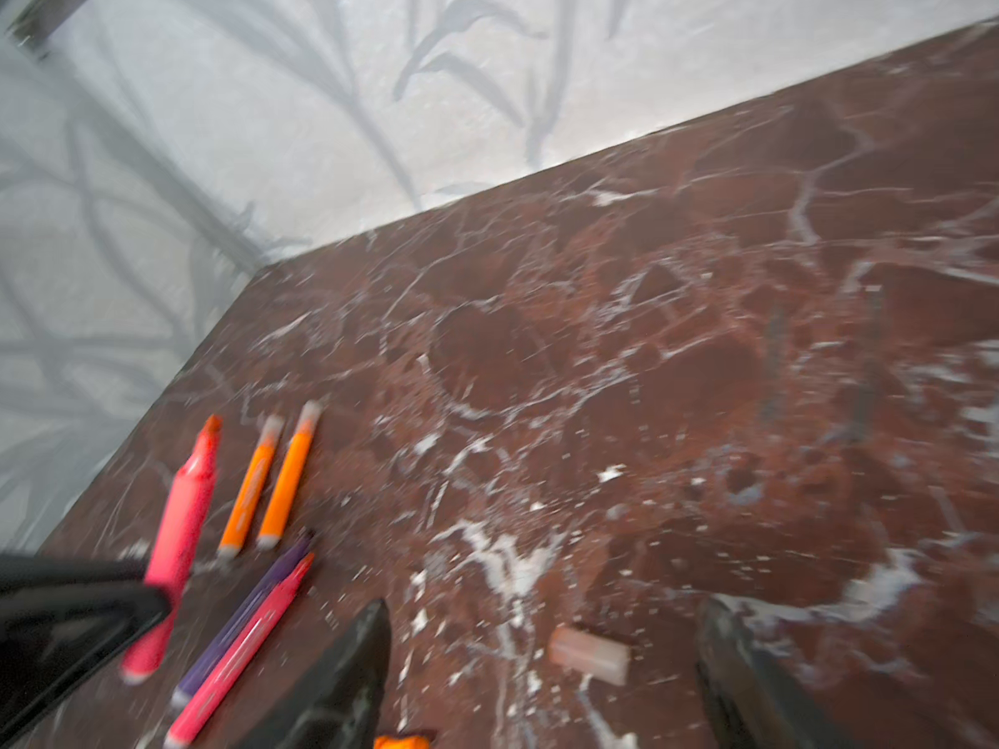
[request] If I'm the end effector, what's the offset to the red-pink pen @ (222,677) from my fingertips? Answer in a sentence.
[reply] Relative to the jaws and in their own frame, the red-pink pen @ (222,677) is 20.6 centimetres to the left, 20.3 centimetres down and 10.5 centimetres forward.
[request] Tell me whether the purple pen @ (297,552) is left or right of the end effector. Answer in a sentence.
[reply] The side of the gripper that the purple pen @ (297,552) is on is the left.
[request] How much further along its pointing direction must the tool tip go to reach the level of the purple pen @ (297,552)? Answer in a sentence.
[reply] Ignoring sideways offset, the purple pen @ (297,552) is ahead of the fingertips along the gripper's axis by 16.9 centimetres.
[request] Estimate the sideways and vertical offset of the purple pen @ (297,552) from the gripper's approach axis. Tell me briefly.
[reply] It's 17.8 centimetres to the left and 16.6 centimetres down.
